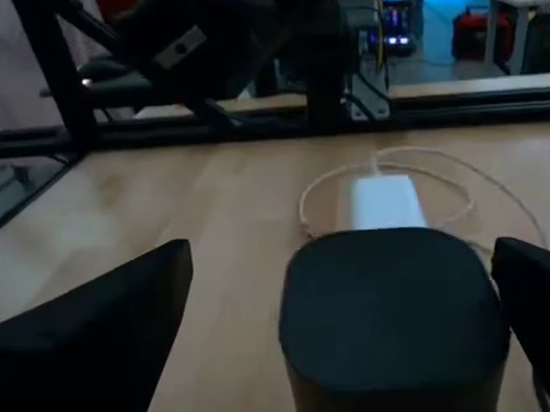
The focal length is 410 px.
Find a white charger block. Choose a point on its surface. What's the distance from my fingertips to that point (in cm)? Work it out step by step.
Where the fingertips would meet: at (340, 255), depth ≈ 10.9 cm
White charger block: at (385, 203), depth ≈ 15.0 cm
Ahead = object depth − fingertip depth = 15.0 − 10.9 = 4.1 cm
Right of the fingertips ≈ 2.1 cm
Down from the fingertips ≈ -1.2 cm
Straight-line distance = √(ahead² + right² + down²) = √(4.1² + 2.1² + (-1.2)²) = 4.8 cm
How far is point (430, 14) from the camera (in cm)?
381.9
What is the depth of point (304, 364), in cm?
9.0
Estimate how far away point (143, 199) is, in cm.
47.2
